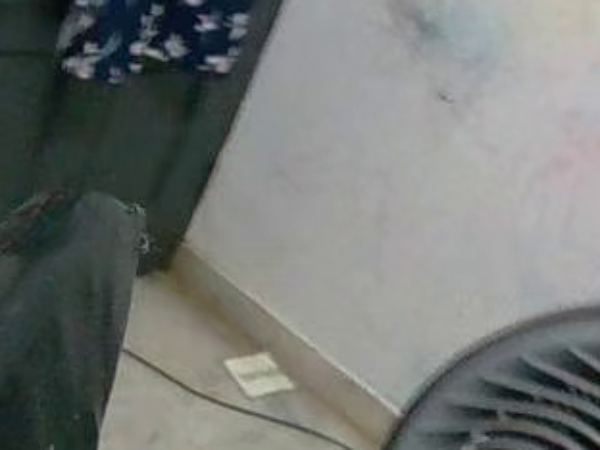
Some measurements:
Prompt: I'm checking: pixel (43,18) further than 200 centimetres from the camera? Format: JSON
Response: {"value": false}

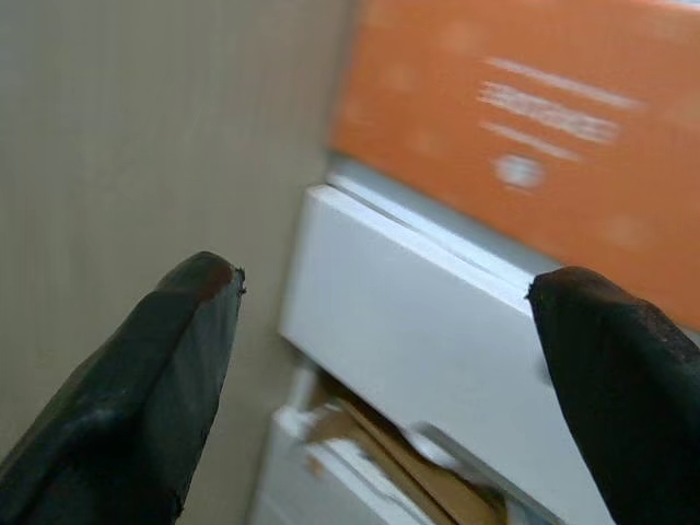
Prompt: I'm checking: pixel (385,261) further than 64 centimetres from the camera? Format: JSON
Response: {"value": false}

